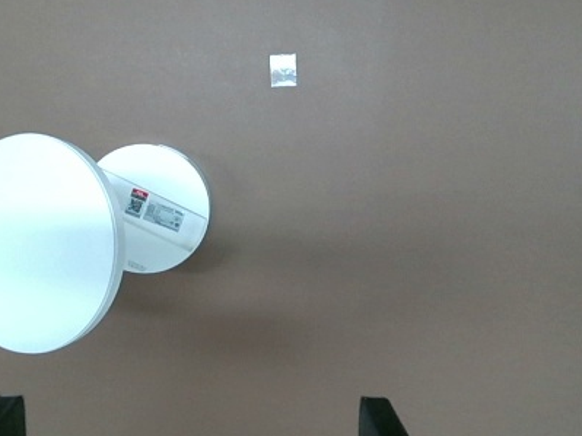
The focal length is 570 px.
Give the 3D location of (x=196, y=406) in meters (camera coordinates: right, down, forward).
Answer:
(-0.095, 0.187, 0.563)

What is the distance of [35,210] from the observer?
28.2cm

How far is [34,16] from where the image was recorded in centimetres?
49.0

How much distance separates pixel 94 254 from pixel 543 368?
1.617ft

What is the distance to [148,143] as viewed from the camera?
0.520 meters

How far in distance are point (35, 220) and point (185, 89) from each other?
0.873 feet

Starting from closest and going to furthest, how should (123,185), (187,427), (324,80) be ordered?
(123,185), (324,80), (187,427)

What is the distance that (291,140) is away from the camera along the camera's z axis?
53.5 cm

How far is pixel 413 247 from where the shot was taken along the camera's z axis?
1.853 ft

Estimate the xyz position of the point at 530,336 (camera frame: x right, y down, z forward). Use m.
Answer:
(0.235, 0.117, 0.592)

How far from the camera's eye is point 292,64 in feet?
1.721

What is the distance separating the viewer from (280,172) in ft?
1.767

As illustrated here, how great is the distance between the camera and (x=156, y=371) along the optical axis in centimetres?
55.3

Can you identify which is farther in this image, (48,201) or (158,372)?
(158,372)

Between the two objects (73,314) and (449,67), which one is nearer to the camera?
(73,314)

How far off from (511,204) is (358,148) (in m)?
0.160

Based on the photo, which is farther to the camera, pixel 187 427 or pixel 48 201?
pixel 187 427

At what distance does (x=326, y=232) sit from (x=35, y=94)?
11.97 inches

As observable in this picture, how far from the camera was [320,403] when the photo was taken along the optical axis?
0.577 meters

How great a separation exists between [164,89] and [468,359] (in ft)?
1.309

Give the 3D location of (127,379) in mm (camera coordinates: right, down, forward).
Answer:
(-162, 160, 551)

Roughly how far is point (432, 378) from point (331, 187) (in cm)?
21.8

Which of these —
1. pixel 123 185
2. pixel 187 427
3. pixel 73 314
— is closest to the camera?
pixel 73 314
